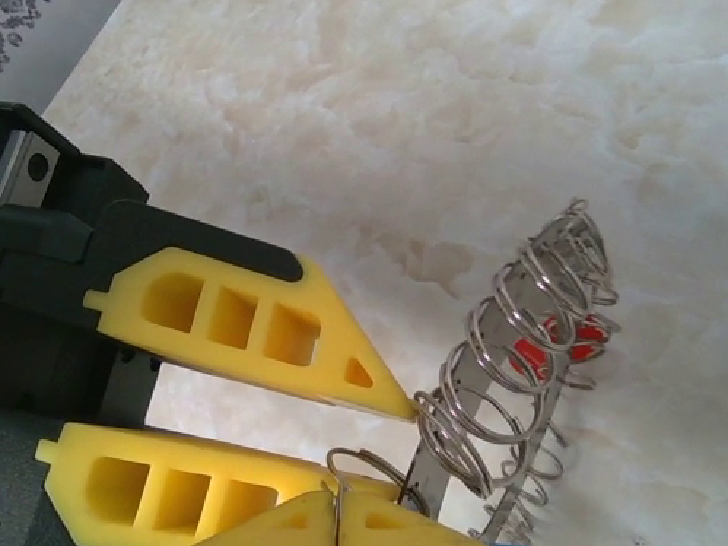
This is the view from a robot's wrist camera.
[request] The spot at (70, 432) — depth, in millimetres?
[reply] Approx. 99 mm
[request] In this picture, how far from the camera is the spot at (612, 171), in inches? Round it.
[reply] Approx. 11 in
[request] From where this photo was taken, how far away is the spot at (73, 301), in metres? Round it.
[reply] Approx. 0.11 m
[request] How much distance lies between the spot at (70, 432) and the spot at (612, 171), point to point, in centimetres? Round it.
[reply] Approx. 27 cm
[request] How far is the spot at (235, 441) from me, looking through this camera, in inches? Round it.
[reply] Approx. 13 in
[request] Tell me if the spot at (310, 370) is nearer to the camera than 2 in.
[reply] Nope
